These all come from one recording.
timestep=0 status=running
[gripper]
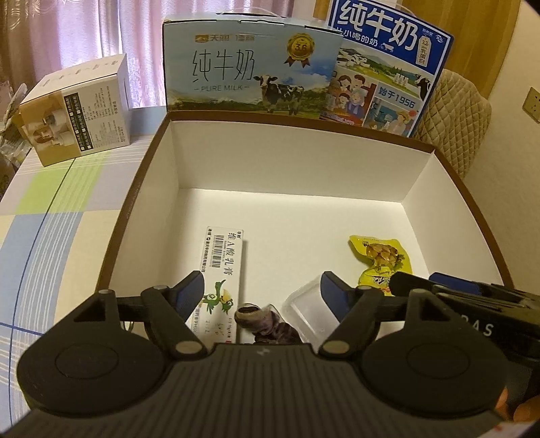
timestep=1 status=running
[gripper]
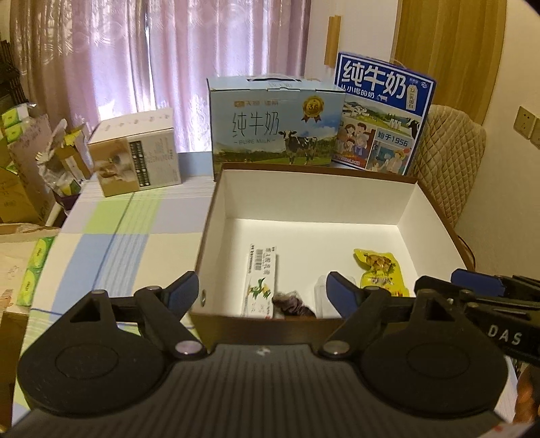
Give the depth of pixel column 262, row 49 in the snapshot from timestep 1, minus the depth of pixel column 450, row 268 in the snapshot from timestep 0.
90.4 centimetres
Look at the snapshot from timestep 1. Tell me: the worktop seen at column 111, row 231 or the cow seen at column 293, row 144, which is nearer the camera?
the worktop
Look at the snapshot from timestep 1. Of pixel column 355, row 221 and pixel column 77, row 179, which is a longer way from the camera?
pixel column 77, row 179
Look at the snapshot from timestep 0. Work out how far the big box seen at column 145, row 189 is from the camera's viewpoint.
19.0 centimetres
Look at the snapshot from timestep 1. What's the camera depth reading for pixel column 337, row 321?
19.7 centimetres
